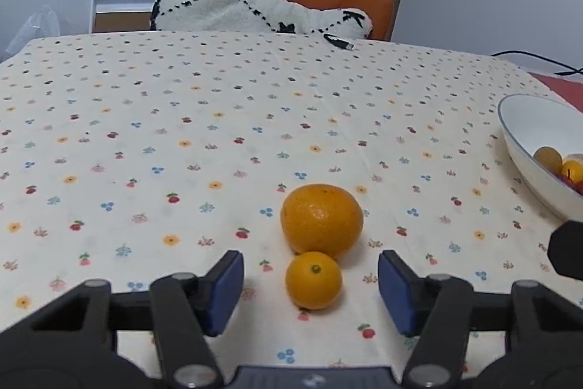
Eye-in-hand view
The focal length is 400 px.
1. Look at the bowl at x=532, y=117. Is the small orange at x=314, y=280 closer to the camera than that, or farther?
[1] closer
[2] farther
1
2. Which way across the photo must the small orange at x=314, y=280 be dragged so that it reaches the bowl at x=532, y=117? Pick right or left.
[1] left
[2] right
2
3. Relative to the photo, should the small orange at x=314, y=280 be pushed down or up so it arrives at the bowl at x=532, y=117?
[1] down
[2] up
2
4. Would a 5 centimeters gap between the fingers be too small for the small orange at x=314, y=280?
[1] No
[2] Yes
1
